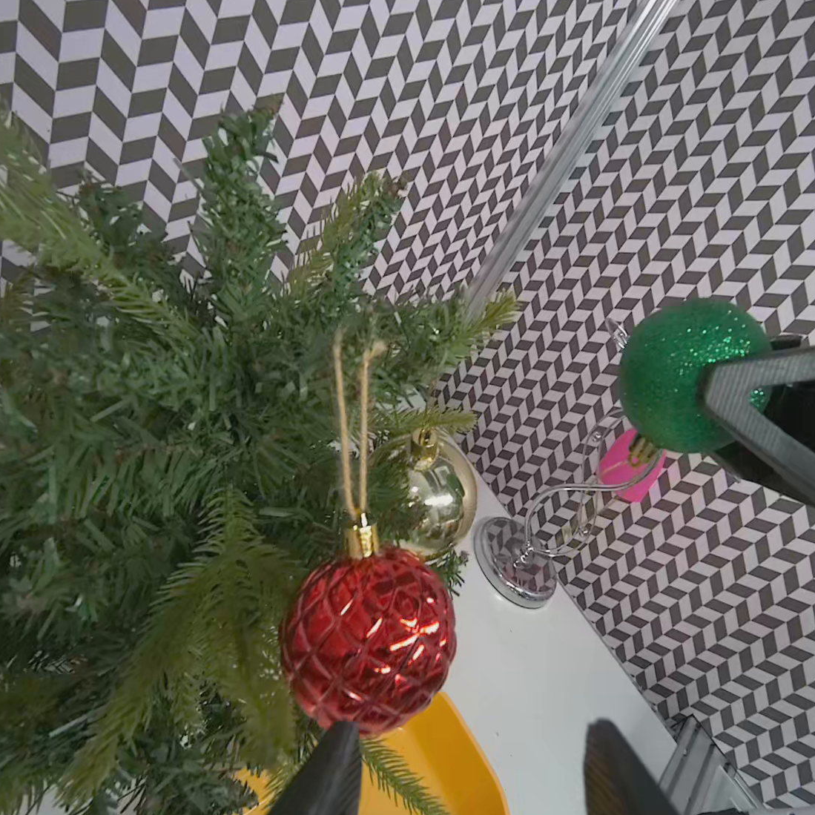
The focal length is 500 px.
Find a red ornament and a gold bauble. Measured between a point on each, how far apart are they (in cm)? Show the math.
Red ornament: at (370, 627), depth: about 14.3 cm
Gold bauble: at (439, 475), depth: about 21.9 cm
Difference across the image: about 4.2 cm
Depth difference = 21.9 - 14.3 = 7.6 cm
Total distance = sqrt(difference across the image^2 + depth difference^2) = sqrt(4.2^2 + 7.6^2) = 8.7 cm
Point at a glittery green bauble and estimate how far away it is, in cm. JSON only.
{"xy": [696, 334], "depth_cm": 18.1}
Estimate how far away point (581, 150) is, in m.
0.734
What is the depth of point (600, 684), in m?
0.683
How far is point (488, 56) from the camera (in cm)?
56.7
